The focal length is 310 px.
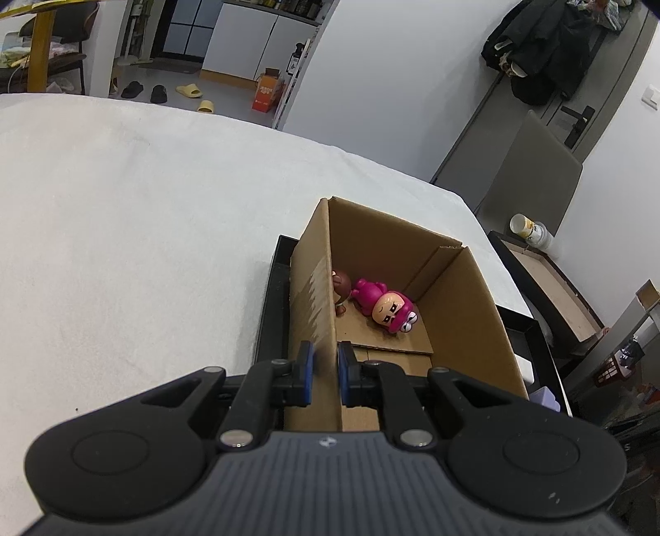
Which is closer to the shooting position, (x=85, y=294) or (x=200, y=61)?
(x=85, y=294)

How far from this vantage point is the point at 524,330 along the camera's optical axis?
0.416 metres

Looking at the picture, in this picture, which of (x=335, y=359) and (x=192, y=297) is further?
(x=192, y=297)

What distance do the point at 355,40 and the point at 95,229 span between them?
55.86 inches

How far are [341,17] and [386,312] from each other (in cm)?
143.7

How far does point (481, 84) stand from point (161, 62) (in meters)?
2.773

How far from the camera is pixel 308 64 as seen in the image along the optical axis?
1219 mm

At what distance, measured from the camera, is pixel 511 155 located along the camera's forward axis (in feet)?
2.333

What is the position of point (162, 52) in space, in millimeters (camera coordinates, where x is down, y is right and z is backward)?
(-2286, -1683, -2183)

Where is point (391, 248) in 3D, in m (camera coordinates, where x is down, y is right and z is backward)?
(-0.026, 0.059, -0.277)

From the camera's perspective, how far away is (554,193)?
0.802m

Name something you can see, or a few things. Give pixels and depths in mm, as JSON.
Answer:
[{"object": "small brown-headed figurine", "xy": [342, 285], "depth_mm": 266}, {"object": "open brown cardboard box", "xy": [314, 296], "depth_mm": 187}]

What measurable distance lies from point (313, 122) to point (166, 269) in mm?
1420

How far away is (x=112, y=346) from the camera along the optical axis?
0.190 m

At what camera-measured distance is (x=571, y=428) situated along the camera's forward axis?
0.050m

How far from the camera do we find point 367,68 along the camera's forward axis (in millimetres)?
1234

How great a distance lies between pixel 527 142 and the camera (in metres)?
0.695

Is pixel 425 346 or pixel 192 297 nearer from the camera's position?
pixel 192 297
